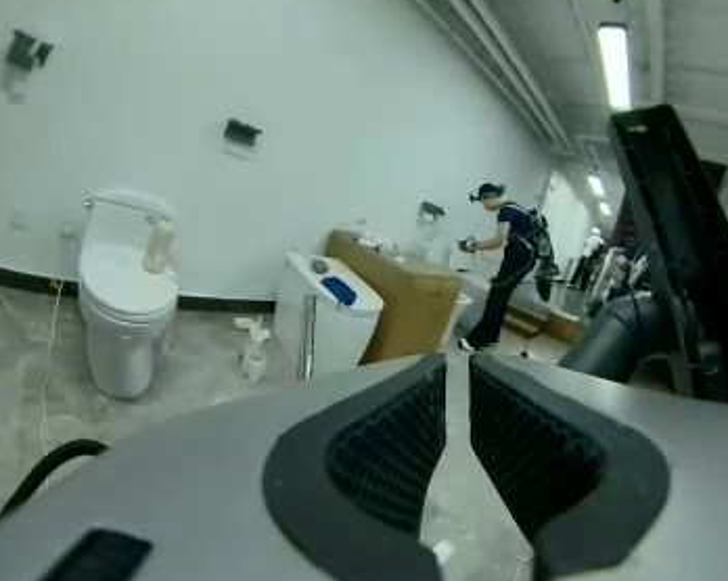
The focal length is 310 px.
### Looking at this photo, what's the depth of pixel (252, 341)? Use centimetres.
183.0cm

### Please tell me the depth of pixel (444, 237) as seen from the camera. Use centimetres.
308.6cm

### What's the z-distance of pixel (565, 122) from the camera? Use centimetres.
298.1cm

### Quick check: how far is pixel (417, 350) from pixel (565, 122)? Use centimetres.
335.9cm

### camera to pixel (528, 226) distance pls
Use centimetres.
219.3cm

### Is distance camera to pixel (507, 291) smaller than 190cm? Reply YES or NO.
NO

